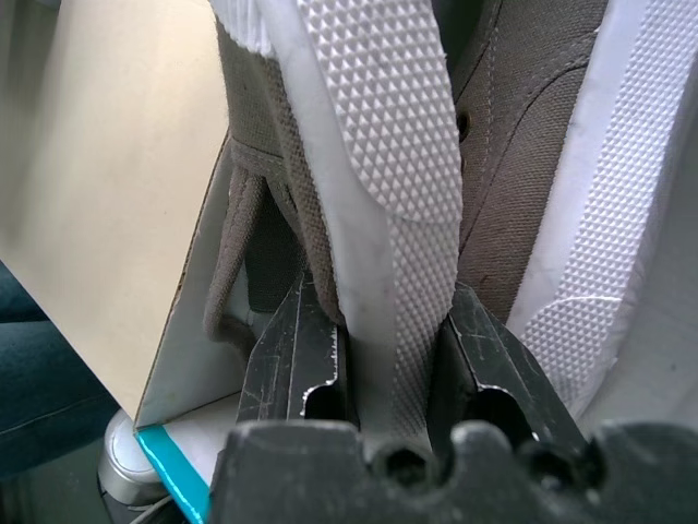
### Does the surface at (339, 138) sit beyond the 30 mm mark from the camera?
yes

### If I'm looking through this camera, how far away is the surface at (363, 418)? (Unit: mm) Tell me briefly.
Roughly 75 mm from the viewpoint.

### What distance separates the surface at (275, 325) from the camera? (Unit: mm) Tell me briefly.
68 mm.

### I want to know how far the surface at (627, 233) is from the camera. (Unit: mm) Tell me briefly.
About 84 mm.

### Out of the surface at (444, 230) and the surface at (581, 138), which one is the farther away? Answer in a sentence.
The surface at (581, 138), it's more distant.

